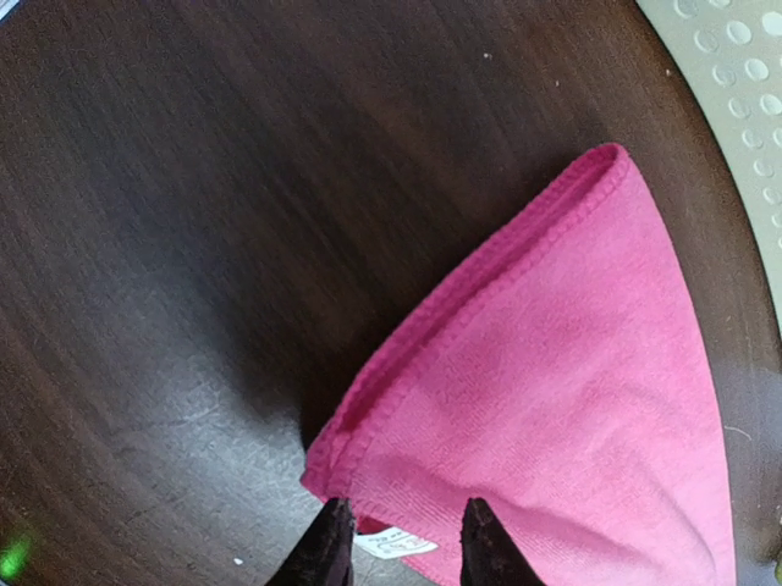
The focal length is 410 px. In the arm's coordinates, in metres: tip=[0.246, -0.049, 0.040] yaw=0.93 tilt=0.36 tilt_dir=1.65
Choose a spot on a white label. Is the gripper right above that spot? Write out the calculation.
White label: pixel (389, 543)
Where the gripper would land: (389, 483)
Offset right in the picture ≈ 0.002 m
Offset up in the picture ≈ -0.033 m
Picture right, in the arm's axes = (cos(yaw), sin(yaw)) = (cos(0.93), sin(0.93)) = (0.598, 0.802)
Picture up, in the arm's axes = (-sin(yaw), cos(yaw)) = (-0.802, 0.598)
Move = offset right × picture right + offset up × picture up = 0.002 × (0.598, 0.802) + (-0.033) × (-0.802, 0.598) = (0.028, -0.018) m
New position = tip + move = (0.246, -0.049) + (0.028, -0.018) = (0.274, -0.067) m
Length of the move = √(0.028² + (-0.018)²) = 0.033 m
Lined up (within 0.02 m)? 0.033 ≥ 0.02, so no
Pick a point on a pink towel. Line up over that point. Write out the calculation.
Pink towel: pixel (544, 390)
Where the gripper would land: (389, 483)
Offset right in the picture ≈ 0.054 m
Offset up in the picture ≈ 0.019 m
Picture right, in the arm's axes = (cos(yaw), sin(yaw)) = (cos(0.93), sin(0.93)) = (0.598, 0.802)
Picture up, in the arm's axes = (-sin(yaw), cos(yaw)) = (-0.802, 0.598)
Move = offset right × picture right + offset up × picture up = 0.054 × (0.598, 0.802) + 0.019 × (-0.802, 0.598) = (0.017, 0.055) m
New position = tip + move = (0.246, -0.049) + (0.017, 0.055) = (0.263, 0.006) m
Length of the move = √(0.017² + 0.055²) = 0.058 m
Lined up to begin with (within 0.02 m)? 0.058 ≥ 0.02, so no
